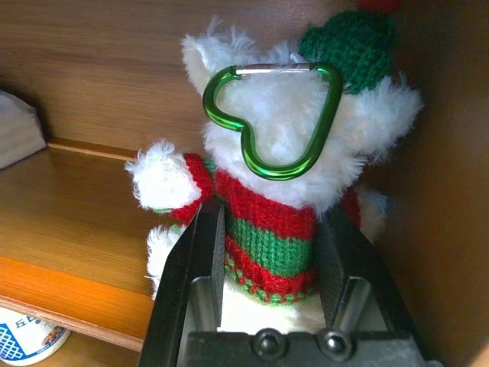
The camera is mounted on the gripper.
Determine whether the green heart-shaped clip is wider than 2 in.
No
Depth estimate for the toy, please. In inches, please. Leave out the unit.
3.3
